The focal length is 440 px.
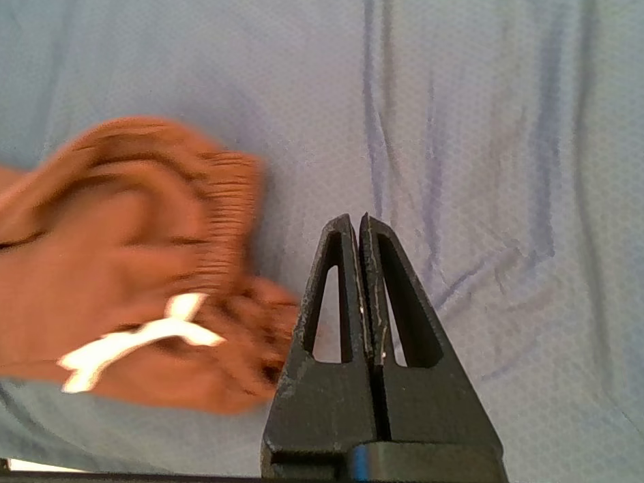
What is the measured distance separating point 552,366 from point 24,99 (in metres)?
0.62

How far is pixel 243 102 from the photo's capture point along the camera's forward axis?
432 millimetres

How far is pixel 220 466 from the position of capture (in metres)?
0.34

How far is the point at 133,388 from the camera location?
33.5 cm

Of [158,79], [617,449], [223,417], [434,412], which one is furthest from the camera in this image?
[158,79]

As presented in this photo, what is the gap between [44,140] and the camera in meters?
0.49

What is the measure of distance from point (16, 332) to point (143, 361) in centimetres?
12.1

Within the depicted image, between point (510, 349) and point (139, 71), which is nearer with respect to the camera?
point (510, 349)

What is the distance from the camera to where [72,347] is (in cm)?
34.0

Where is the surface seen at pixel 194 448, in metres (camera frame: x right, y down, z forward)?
(-0.103, 0.167, 0.347)

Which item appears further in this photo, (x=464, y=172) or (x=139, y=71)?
(x=139, y=71)

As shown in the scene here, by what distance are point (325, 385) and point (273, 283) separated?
11.57 inches

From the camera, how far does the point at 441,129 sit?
14.39 inches

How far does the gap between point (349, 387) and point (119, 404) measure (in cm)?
37.1

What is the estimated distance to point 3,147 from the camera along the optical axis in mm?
507

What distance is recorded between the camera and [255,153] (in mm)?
410

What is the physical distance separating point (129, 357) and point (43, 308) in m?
0.09

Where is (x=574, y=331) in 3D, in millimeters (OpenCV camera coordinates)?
(172, 62, 295)

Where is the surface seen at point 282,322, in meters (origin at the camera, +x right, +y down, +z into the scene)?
(-0.030, 0.062, 0.333)

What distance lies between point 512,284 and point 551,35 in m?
0.21

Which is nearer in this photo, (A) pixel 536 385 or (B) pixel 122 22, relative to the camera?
(A) pixel 536 385

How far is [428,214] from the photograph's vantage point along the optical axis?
1.141ft

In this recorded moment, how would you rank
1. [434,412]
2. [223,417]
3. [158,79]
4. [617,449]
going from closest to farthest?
[434,412] < [617,449] < [223,417] < [158,79]
